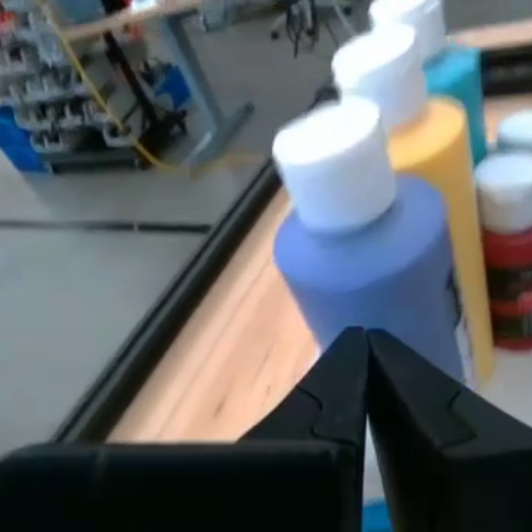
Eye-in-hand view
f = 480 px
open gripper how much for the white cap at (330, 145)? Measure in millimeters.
about 26 mm
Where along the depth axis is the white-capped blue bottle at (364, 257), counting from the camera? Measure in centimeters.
about 11.9 cm
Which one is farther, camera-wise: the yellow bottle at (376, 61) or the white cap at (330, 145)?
the yellow bottle
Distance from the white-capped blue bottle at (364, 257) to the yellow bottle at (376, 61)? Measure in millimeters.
about 67 mm
